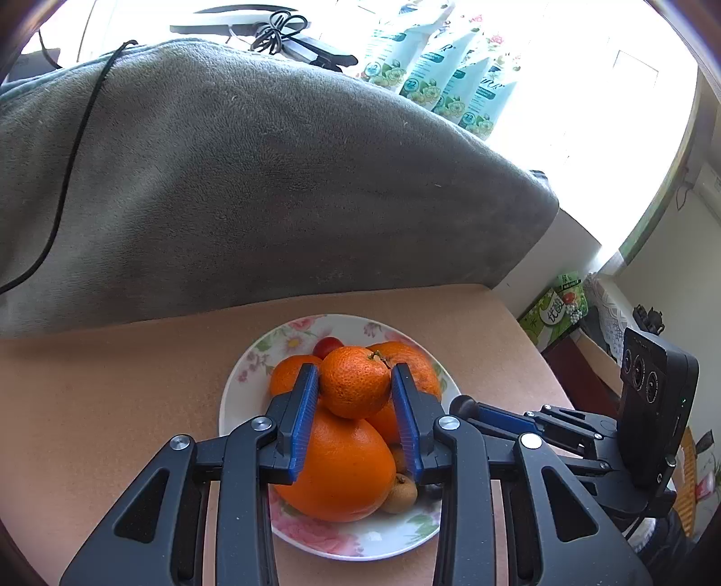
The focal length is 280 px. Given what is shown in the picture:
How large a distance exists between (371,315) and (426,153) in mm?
154

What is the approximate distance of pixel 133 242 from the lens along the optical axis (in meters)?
0.109

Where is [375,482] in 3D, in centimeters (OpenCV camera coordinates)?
(1.0, 9.0, 11.5)

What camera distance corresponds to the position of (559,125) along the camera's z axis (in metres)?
1.146

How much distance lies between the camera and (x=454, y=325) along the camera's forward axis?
0.308 m

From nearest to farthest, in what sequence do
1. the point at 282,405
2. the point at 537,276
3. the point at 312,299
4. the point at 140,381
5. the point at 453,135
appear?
the point at 282,405 → the point at 140,381 → the point at 453,135 → the point at 312,299 → the point at 537,276

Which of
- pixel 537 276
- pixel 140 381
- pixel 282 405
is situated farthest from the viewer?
pixel 537 276

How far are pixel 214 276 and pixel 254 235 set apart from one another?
0.039 meters

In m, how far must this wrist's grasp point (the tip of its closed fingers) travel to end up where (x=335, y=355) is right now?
0.015

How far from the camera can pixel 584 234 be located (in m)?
0.473

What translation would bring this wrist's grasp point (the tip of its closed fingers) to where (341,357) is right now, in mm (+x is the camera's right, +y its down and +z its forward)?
(-6, -9, -10)

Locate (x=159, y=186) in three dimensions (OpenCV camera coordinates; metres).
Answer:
(-0.094, -0.054, 0.101)

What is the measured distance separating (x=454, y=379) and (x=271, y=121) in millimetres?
261

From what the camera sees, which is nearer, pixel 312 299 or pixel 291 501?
pixel 291 501

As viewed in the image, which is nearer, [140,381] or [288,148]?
[288,148]

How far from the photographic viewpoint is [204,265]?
0.149 meters

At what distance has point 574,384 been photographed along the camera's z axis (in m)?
0.563

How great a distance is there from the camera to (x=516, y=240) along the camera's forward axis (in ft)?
1.044

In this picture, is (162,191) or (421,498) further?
(421,498)

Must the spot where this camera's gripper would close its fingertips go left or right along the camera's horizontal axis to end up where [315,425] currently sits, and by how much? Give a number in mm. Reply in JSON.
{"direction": "left", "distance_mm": 18}

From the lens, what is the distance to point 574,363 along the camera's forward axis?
0.574 meters

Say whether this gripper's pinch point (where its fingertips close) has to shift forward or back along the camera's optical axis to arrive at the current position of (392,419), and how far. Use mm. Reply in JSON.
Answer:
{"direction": "forward", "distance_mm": 21}

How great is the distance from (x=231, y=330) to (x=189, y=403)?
6.6 centimetres

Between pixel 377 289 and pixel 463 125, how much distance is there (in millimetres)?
332

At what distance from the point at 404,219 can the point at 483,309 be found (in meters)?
0.214

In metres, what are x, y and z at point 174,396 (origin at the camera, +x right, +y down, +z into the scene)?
(-0.123, 0.066, 0.151)

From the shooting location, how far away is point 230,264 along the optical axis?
6.42 inches
